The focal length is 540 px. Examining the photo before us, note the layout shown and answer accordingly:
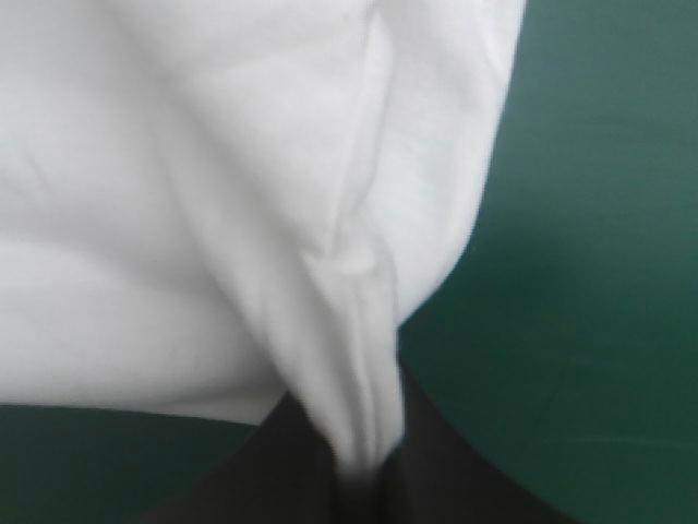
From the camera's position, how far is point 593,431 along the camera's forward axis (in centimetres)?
14.2

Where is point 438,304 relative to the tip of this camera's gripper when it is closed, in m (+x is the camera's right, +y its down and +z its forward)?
(0.021, -0.016, 0.009)

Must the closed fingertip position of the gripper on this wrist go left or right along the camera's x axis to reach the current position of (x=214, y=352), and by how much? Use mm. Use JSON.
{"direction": "left", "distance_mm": 34}

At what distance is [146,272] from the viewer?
0.128m

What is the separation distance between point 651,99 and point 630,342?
0.190 feet

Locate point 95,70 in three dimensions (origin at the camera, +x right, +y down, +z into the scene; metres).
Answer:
(-0.053, -0.035, 0.115)

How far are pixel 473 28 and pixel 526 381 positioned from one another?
3.39 inches

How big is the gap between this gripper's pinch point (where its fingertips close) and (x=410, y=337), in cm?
2.0

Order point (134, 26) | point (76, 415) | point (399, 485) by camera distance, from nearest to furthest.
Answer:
point (399, 485) < point (134, 26) < point (76, 415)

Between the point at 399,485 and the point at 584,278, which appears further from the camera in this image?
the point at 584,278

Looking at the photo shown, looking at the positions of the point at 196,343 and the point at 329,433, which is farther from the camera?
the point at 196,343

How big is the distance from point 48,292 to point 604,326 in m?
0.135

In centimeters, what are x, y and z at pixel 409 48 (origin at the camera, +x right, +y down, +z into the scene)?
(1.2, -3.8, 10.9)

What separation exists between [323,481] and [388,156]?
0.225ft

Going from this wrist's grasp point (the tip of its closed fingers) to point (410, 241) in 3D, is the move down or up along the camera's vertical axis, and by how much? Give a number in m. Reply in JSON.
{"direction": "up", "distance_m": 0.031}

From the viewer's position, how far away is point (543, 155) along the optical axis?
118 millimetres

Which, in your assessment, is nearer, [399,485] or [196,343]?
[399,485]

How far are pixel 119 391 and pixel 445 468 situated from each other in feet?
0.319

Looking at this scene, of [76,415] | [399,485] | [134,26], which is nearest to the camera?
[399,485]

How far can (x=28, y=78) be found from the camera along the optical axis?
11.6 cm

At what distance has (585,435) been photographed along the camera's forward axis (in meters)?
0.142

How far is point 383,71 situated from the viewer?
0.362 ft

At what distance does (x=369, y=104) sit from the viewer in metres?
0.112

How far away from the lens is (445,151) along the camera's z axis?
115 millimetres

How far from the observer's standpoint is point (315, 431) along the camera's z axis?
0.267 feet

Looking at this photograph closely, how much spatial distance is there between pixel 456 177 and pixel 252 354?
6.5 centimetres

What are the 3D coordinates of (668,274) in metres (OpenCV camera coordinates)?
(0.075, 0.009, 0.127)
